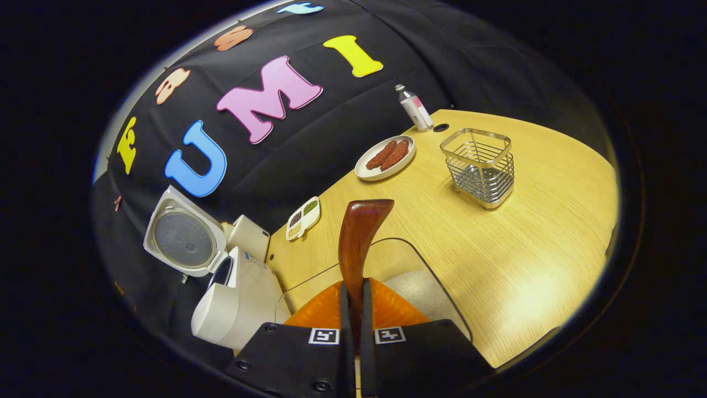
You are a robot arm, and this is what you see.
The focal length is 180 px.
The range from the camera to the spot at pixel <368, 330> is 65mm.
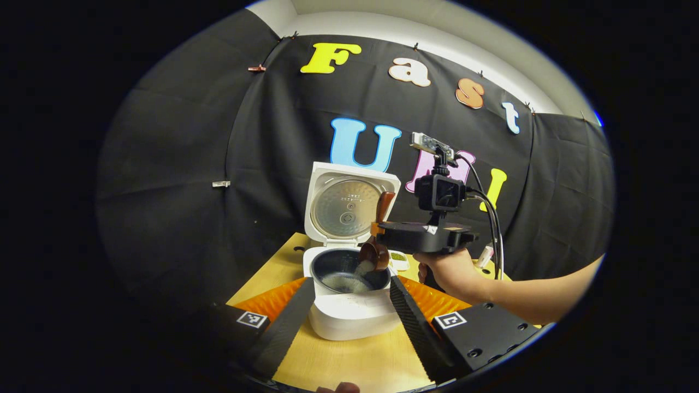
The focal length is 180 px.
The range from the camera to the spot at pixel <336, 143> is 744mm.
